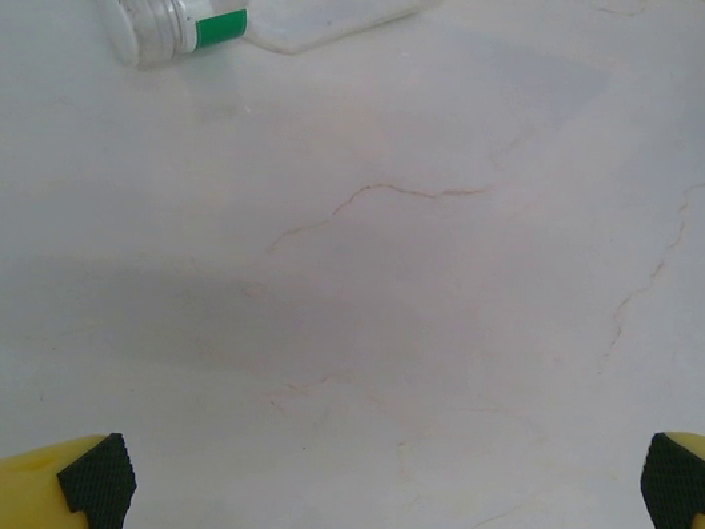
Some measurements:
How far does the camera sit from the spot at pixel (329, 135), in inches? It's 11.1 in away.
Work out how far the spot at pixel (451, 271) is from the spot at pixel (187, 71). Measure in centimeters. Around 17.2 cm, point to point.
